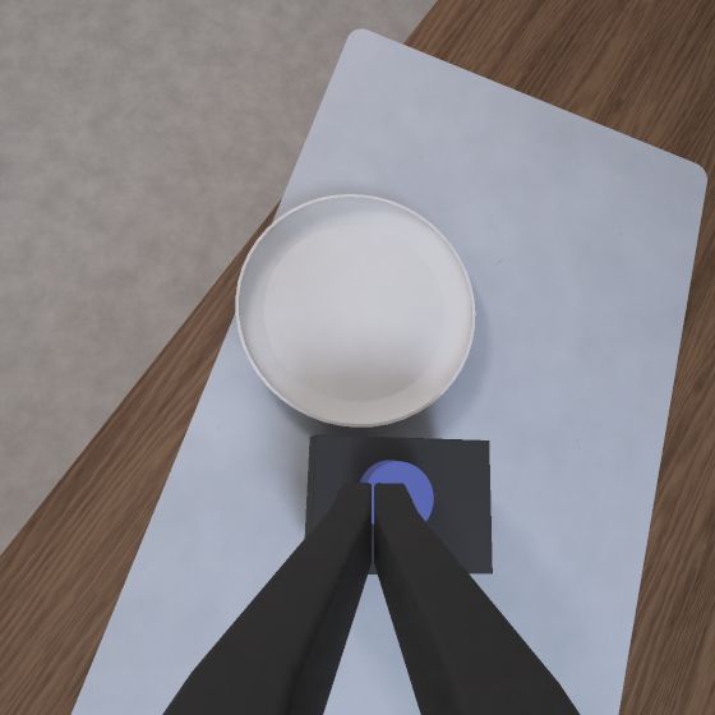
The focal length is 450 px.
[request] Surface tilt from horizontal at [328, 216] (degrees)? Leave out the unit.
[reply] 26
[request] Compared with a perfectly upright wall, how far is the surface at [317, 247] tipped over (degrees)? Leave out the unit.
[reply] 90
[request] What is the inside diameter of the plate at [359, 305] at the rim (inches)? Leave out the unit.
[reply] 6
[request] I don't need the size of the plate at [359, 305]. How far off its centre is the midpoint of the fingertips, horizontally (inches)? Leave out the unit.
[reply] 4
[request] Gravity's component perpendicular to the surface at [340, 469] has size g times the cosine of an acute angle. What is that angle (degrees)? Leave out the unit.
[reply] 0
